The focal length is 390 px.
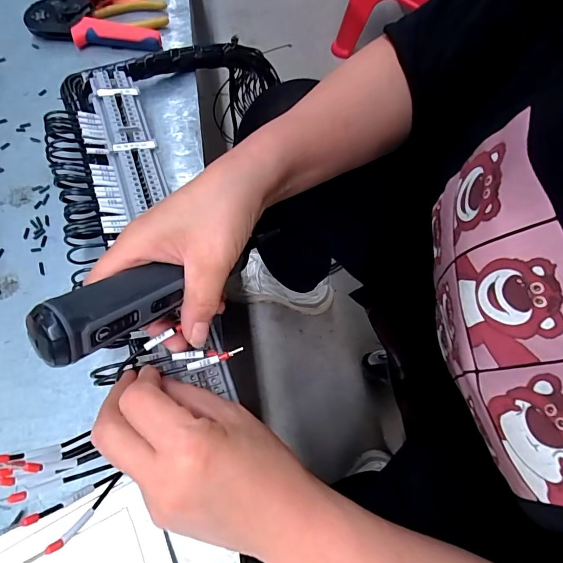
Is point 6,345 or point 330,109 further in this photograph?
point 6,345

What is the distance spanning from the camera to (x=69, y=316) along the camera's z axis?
19.0cm

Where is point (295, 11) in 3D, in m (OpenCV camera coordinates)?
(0.040, -0.808, 1.113)

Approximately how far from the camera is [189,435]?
203mm

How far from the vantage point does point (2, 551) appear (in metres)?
0.27

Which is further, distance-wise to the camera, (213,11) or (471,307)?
(213,11)

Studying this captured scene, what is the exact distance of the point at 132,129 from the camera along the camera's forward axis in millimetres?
348

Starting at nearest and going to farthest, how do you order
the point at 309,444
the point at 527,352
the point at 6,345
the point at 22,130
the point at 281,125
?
the point at 527,352 < the point at 281,125 < the point at 6,345 < the point at 22,130 < the point at 309,444

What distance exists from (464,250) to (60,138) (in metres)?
0.35

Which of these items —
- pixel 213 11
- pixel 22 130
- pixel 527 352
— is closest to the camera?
pixel 527 352

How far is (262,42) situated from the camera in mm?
1059

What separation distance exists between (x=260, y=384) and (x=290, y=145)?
55.8 cm

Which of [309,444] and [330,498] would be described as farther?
[309,444]

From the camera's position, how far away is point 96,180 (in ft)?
1.10

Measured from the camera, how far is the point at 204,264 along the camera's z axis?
23.6 cm

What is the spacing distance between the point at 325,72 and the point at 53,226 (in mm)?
978

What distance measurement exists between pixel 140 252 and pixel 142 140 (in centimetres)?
17.1

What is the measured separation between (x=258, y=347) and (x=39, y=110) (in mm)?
533

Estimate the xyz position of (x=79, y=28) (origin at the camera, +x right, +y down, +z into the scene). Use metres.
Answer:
(-0.245, -0.306, 0.430)

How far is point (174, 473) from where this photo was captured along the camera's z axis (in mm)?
198

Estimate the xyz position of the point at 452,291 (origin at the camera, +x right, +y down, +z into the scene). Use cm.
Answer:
(11.0, 0.6, 26.5)

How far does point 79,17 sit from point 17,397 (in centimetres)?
44.0

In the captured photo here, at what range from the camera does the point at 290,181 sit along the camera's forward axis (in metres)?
0.28
